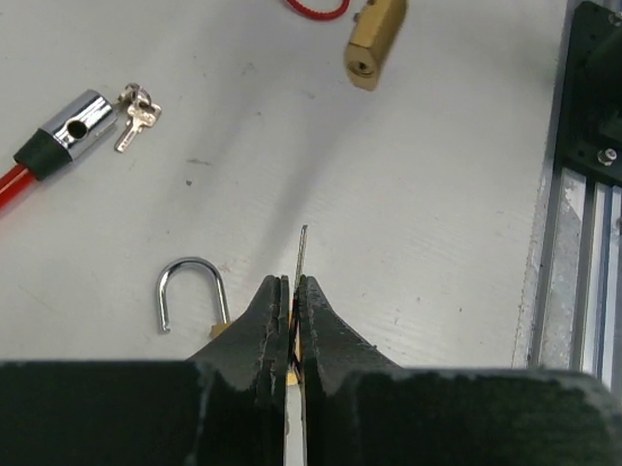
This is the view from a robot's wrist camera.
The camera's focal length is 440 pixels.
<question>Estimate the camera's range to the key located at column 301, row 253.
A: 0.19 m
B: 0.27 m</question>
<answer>B</answer>
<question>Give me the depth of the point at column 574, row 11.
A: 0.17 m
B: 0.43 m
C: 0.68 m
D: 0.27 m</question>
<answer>B</answer>
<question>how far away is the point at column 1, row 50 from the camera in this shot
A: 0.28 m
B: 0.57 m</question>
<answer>A</answer>
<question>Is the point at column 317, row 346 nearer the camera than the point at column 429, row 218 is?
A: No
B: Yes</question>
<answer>B</answer>
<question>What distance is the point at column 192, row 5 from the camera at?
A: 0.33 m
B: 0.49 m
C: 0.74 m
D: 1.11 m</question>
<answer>A</answer>
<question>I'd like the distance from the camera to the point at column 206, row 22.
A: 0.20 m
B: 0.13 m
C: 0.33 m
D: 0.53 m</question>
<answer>C</answer>
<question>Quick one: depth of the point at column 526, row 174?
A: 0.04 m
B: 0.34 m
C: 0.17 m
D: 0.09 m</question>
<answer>B</answer>
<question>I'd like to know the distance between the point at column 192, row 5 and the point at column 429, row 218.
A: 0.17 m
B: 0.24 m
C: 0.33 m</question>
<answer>B</answer>
